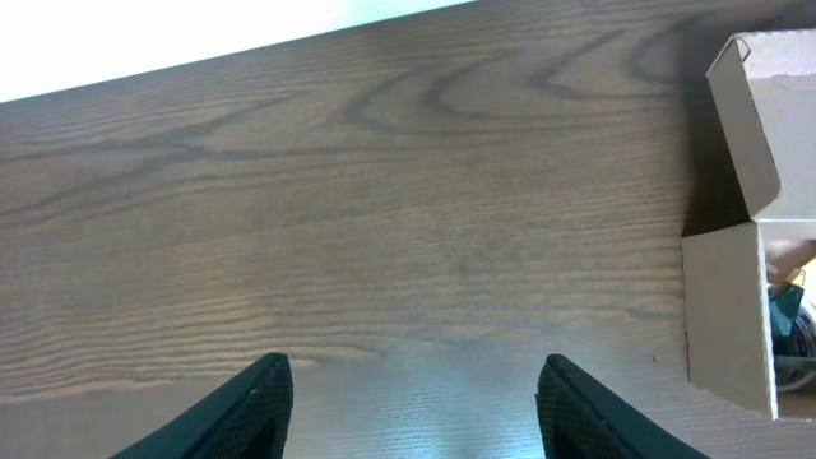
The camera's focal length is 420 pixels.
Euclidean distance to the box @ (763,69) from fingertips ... 16 in.
